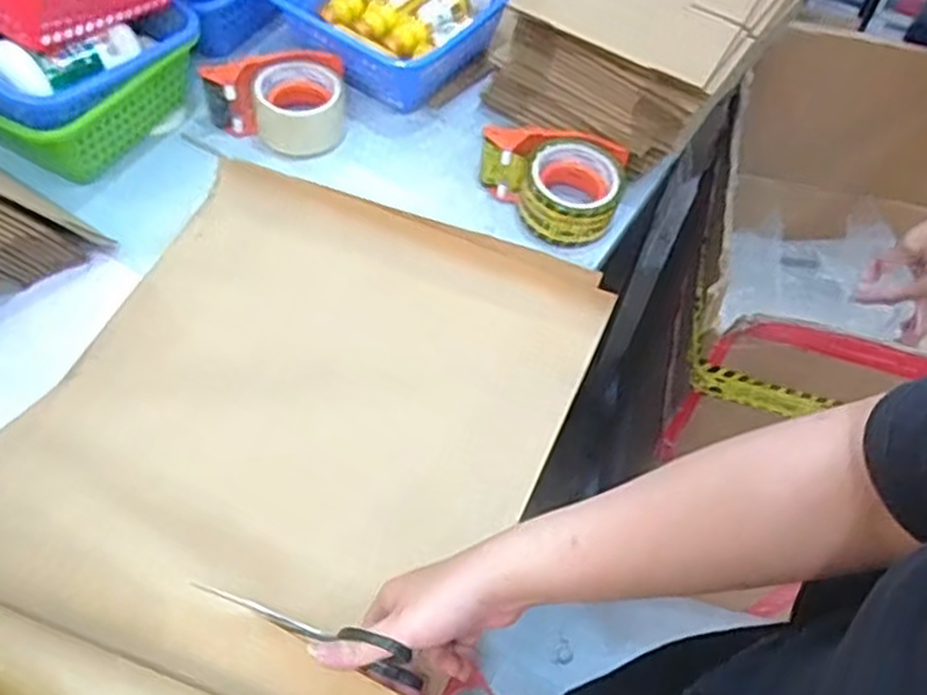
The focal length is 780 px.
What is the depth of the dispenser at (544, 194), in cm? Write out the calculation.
Opposite edges: (478, 175), (626, 175)
Real size ≈ 15.0 cm
Size in pixels = 626 - 478 = 148 px
Depth = focal length × real size / size in pixels = 780 × 15.0 / 148 = 79.1 cm
